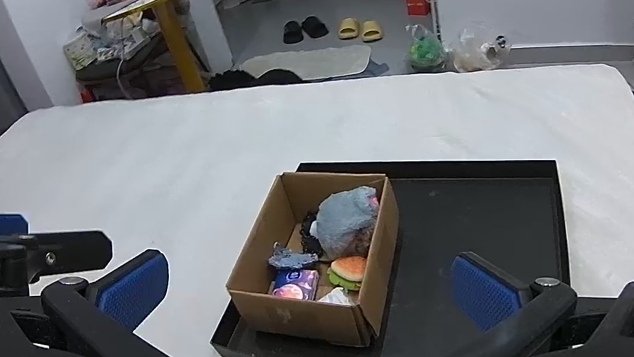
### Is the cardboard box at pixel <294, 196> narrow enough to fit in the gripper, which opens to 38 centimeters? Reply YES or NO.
YES

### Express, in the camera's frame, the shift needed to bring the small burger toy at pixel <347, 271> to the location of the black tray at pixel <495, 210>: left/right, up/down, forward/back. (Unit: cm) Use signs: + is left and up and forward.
-19.4, +5.4, +5.4

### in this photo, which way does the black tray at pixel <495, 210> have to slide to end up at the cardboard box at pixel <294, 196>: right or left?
left

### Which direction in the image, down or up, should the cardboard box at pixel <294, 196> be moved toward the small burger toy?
down

